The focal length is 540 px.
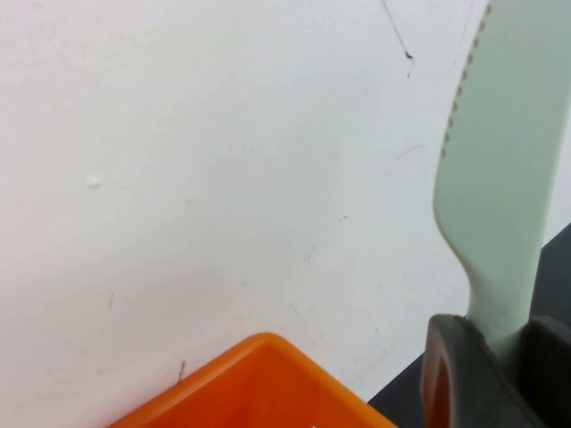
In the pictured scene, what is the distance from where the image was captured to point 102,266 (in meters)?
0.148

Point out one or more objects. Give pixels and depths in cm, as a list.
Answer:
- pale green knife (504, 170): 9.9 cm

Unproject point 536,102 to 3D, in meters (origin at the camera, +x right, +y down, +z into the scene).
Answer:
(0.044, -0.021, 0.095)

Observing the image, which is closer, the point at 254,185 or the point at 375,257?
the point at 254,185

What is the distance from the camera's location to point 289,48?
16.9 centimetres

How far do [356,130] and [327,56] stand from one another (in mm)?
40

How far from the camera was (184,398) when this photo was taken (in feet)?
0.623

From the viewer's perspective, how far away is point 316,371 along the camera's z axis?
0.669 ft

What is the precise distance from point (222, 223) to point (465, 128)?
3.86 inches

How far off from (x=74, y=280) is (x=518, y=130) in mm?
112

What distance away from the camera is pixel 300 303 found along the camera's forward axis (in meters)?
0.239

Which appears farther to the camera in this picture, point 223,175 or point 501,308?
point 223,175

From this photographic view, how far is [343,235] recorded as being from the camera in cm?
24.4

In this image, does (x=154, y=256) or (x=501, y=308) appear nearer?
(x=501, y=308)

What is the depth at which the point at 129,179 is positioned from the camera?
0.144 metres

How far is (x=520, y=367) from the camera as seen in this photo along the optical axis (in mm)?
110

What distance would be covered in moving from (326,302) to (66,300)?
13.9cm

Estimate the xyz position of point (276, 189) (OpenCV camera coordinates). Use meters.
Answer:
(-0.002, -0.012, 0.193)
